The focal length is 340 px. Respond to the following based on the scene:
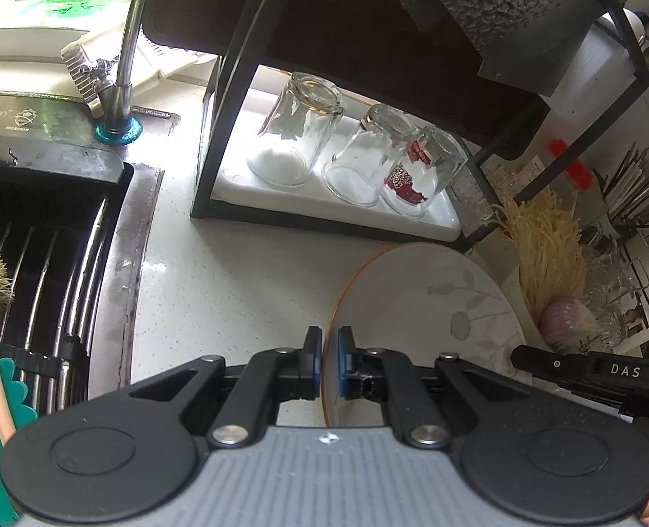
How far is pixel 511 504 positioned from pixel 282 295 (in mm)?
211

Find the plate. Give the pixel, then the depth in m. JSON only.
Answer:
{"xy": [421, 289], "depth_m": 0.215}

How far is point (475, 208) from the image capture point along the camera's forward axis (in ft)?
1.166

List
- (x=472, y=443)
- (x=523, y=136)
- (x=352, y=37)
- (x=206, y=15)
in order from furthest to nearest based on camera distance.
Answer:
(x=523, y=136), (x=352, y=37), (x=206, y=15), (x=472, y=443)

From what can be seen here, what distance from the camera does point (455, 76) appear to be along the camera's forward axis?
0.781 feet

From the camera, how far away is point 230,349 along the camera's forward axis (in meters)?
0.200

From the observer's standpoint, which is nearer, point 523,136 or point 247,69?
point 247,69

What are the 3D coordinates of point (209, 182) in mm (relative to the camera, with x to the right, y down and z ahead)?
(-75, -53, 207)

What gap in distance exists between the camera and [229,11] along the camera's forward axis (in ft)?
0.568

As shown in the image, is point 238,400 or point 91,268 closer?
point 238,400

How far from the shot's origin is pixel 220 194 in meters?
0.236

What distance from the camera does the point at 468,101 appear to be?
0.867ft

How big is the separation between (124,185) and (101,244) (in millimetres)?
52

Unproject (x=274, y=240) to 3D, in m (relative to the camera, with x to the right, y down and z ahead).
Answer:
(-0.039, -0.018, 0.260)

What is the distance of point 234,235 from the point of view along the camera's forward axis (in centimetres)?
24.5

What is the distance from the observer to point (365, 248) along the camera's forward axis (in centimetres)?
30.1

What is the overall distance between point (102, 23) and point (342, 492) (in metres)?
0.422
